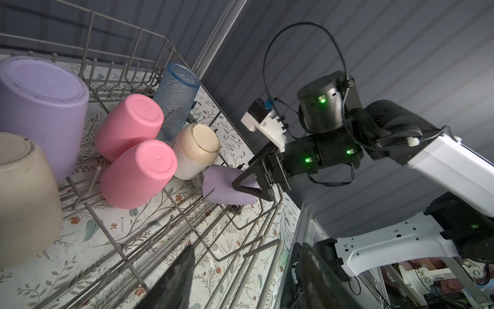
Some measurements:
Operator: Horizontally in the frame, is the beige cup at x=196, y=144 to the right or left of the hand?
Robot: left
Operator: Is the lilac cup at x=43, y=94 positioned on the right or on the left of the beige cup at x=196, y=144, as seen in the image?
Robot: left
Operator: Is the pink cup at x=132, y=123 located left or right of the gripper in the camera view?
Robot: left
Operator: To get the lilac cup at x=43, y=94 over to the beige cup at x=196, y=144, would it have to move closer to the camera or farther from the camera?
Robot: farther
